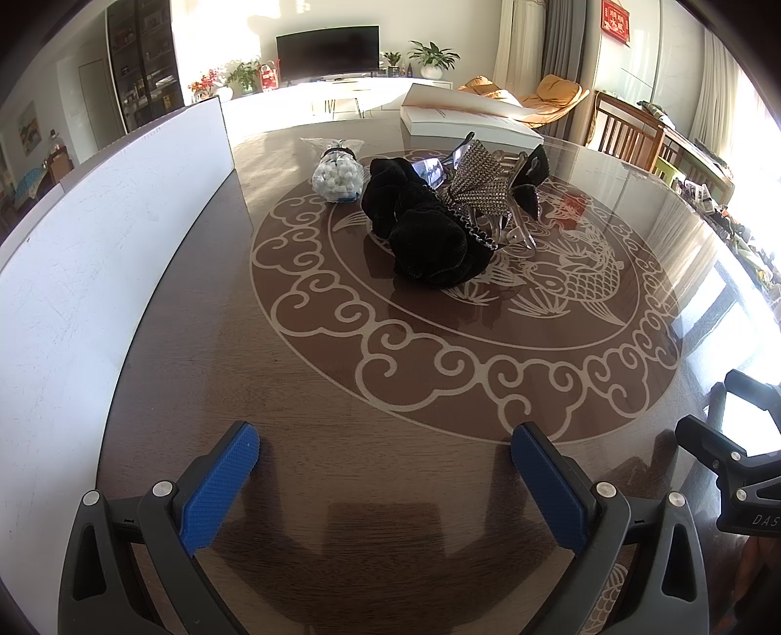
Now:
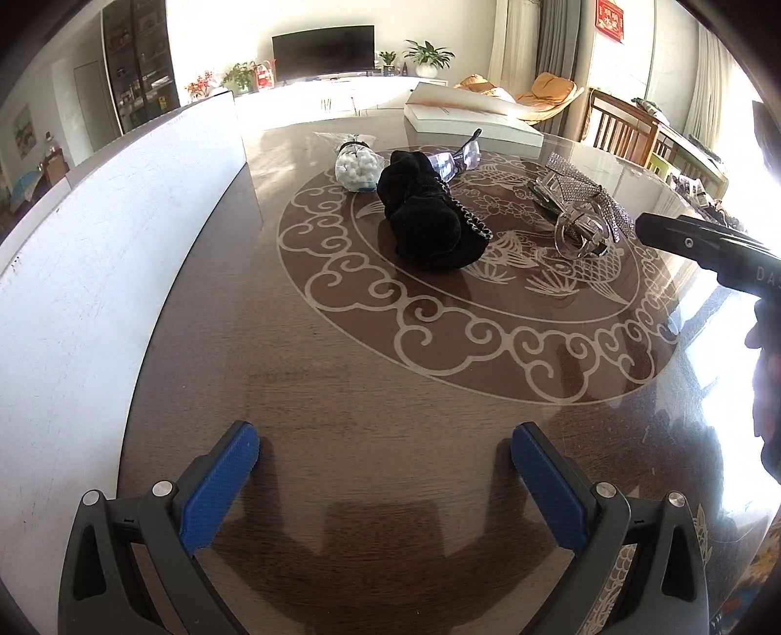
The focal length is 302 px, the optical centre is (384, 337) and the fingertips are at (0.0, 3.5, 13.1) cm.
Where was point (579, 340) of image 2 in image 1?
[564, 370]
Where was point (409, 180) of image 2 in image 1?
[399, 190]
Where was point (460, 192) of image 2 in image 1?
[449, 200]
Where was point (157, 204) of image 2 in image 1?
[132, 221]
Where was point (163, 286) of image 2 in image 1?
[139, 304]
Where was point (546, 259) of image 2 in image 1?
[536, 276]
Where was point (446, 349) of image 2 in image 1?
[411, 382]
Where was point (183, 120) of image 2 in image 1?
[162, 131]
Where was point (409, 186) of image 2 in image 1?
[401, 197]
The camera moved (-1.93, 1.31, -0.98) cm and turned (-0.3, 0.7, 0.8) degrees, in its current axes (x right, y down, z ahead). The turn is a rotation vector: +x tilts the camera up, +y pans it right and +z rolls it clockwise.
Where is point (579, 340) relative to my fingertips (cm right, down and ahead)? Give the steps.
Same point in image 1: (564, 370)
Lens distortion: too large to triangulate
Depth by eye ≈ 14.5 cm
Right of the camera ≈ 11.0 cm
Down from the camera ≈ 0.2 cm
From the fingertips = (right, down, depth) - fingertips = (11.0, 0.2, 14.5) - (0.0, 3.5, 13.1) = (11.0, -3.3, 1.4) cm
Between the fingers? no
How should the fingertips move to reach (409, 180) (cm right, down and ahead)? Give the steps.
Same point in image 1: (399, 190)
Lens distortion: too large to triangulate
Depth by eye ≈ 18.1 cm
Right of the camera ≈ 1.7 cm
Down from the camera ≈ -10.4 cm
From the fingertips = (right, down, depth) - fingertips = (1.7, -10.4, 18.1) - (0.0, 3.5, 13.1) = (1.7, -13.9, 5.0) cm
Between the fingers? no
